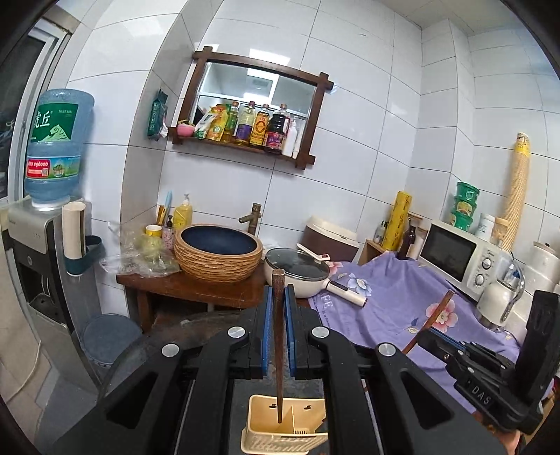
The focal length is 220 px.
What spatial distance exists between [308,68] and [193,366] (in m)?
1.339

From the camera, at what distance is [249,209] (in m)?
1.142

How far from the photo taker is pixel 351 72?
97.4 cm

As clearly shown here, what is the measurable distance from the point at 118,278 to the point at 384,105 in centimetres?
168.9

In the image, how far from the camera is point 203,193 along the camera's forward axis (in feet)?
3.512

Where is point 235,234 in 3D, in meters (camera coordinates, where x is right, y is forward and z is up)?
(-0.220, 1.050, 0.005)

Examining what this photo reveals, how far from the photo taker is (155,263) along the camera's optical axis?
2.444ft

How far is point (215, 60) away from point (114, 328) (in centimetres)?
139.4

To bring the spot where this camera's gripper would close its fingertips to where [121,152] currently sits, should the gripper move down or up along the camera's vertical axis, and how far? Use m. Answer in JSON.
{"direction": "up", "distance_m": 0.336}

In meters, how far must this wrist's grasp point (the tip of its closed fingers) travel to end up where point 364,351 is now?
0.071

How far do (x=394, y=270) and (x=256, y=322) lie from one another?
1106 millimetres

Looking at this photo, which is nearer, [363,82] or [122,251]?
[122,251]

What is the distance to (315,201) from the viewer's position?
3.927 ft

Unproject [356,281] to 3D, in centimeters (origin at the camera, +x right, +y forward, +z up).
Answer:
(32.6, 86.4, -19.6)

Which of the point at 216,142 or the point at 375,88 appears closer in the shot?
the point at 216,142

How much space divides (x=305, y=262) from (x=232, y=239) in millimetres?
375

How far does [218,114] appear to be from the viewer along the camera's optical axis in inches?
34.70

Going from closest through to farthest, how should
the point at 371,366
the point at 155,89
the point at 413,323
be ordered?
the point at 371,366 → the point at 155,89 → the point at 413,323

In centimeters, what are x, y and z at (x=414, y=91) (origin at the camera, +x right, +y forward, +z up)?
(97.3, 105.8, 103.8)

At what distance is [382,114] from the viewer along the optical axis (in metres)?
1.088

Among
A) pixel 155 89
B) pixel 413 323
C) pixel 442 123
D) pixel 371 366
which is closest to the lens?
pixel 371 366

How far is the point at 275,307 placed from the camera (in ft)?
0.373

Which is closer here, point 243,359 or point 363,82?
point 243,359

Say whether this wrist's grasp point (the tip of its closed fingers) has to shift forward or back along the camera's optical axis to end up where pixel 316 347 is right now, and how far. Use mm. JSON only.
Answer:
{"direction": "back", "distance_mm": 56}

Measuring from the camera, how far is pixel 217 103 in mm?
935

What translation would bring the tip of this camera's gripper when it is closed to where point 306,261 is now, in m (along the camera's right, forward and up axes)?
(0.117, 0.801, -0.077)

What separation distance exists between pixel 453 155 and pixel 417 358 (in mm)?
1065
